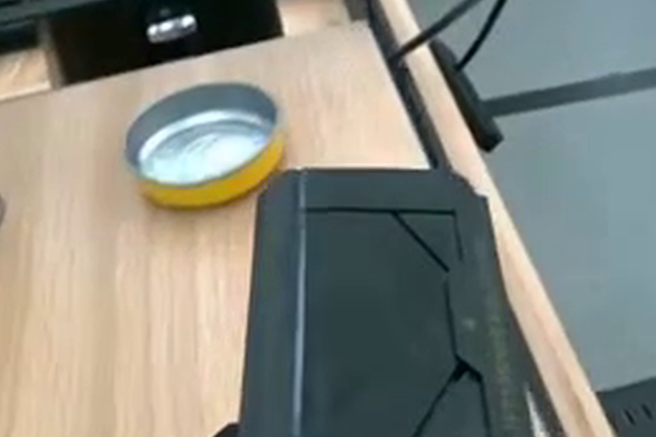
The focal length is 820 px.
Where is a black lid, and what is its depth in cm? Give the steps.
Position in the image: (384, 430)
Edge pixels: (246, 363), (515, 363)
Size in pixels = 515 - 246 = 269 px
True size ~ 2.7 cm
Distance = focal length * true size / size in pixels = 820 * 2.7 / 269 = 8.2 cm
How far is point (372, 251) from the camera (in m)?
0.091
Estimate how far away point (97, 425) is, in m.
0.186
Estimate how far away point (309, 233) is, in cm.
9.3
